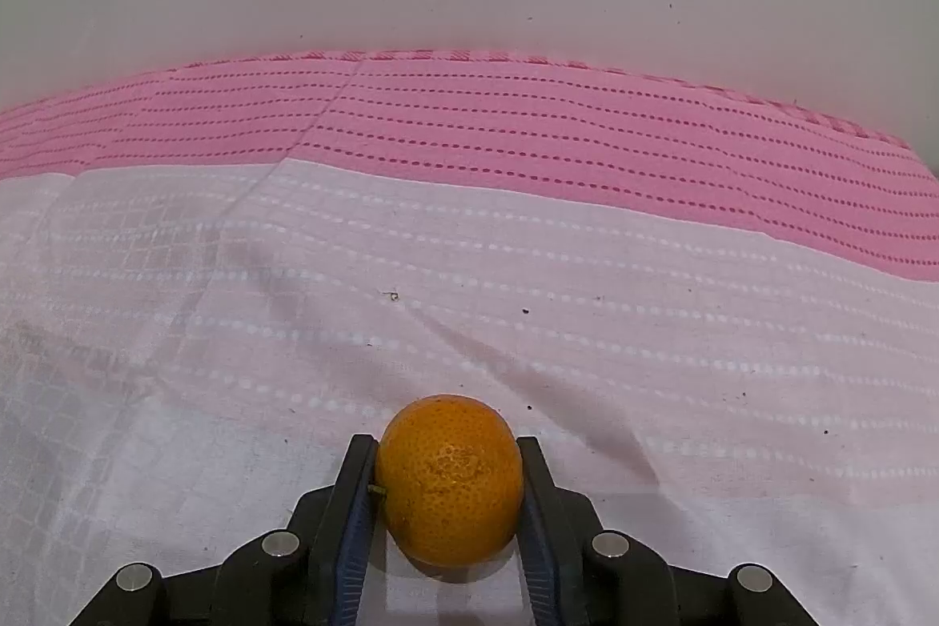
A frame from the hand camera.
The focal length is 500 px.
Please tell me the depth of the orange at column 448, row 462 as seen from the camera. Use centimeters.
The orange at column 448, row 462 sits about 9.2cm away.

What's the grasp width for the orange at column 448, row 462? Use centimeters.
Looks like 3.0cm.

